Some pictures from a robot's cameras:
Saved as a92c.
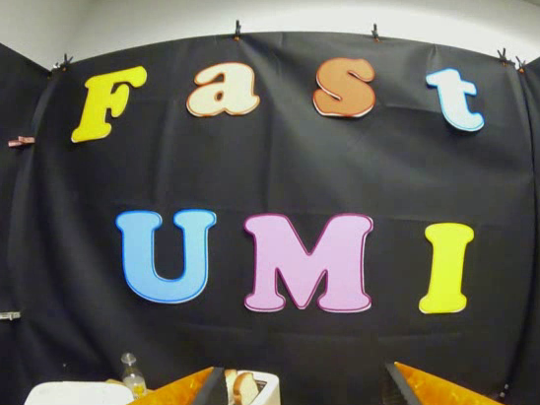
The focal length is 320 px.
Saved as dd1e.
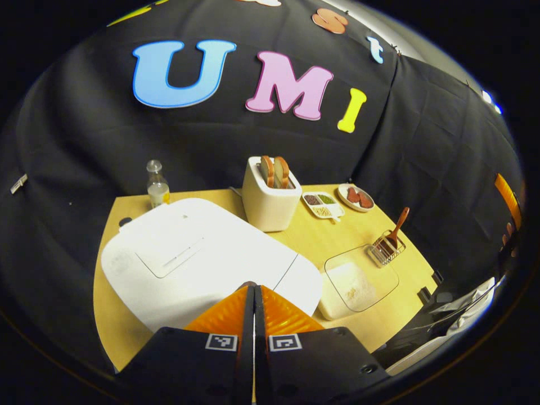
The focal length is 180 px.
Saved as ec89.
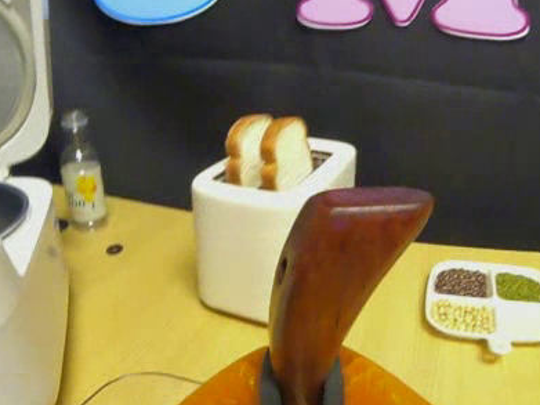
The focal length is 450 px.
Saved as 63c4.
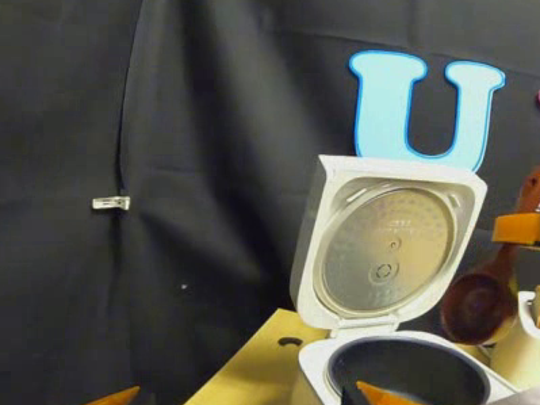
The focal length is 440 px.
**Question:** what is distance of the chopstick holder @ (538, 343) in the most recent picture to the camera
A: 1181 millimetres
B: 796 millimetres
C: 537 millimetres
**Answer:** C: 537 millimetres

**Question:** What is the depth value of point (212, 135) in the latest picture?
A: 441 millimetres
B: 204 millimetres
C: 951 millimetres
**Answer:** C: 951 millimetres

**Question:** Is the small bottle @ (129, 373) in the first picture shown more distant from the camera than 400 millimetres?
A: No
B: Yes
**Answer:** B: Yes

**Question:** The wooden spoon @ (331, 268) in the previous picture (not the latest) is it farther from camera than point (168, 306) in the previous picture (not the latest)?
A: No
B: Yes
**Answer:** A: No

